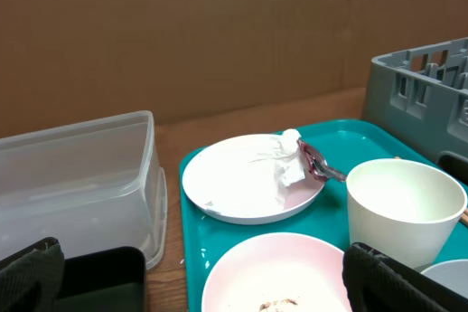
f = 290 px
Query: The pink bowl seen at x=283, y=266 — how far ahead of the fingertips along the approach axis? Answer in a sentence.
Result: In the gripper's forward direction, the gap from the tips to the pink bowl seen at x=283, y=266 measures 0.112 m.
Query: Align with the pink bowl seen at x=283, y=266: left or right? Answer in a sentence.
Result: With the gripper as reference, the pink bowl seen at x=283, y=266 sits to the right.
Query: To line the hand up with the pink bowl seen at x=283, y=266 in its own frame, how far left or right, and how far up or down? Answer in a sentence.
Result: The alignment correction needed for the pink bowl seen at x=283, y=266 in the gripper's frame is 0.068 m to the right and 0.129 m down.
